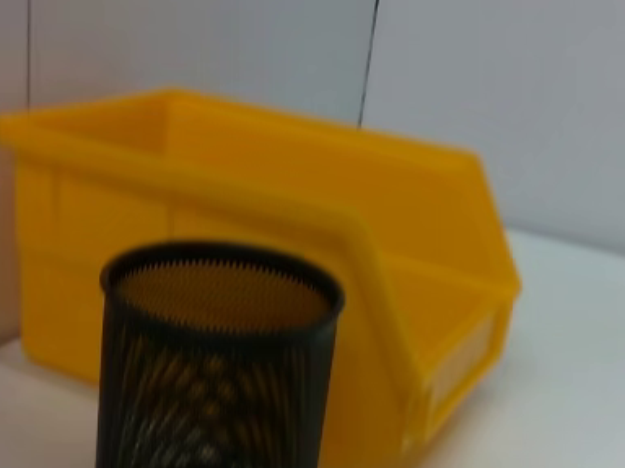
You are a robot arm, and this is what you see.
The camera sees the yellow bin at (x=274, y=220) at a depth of 386 millimetres.
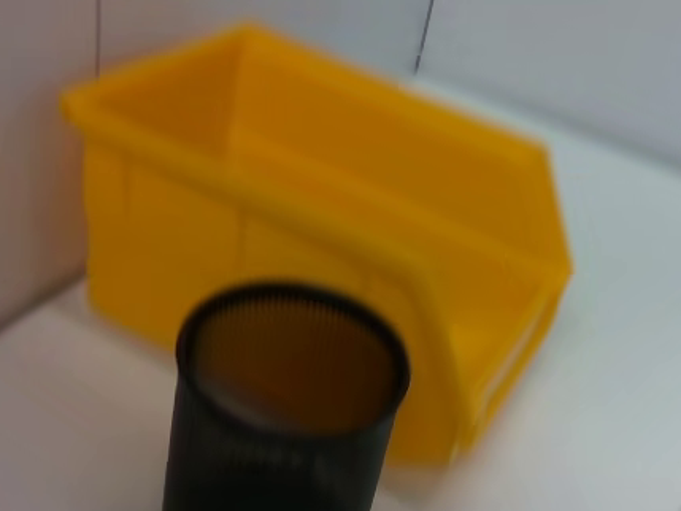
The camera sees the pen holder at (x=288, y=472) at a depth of 322 millimetres.
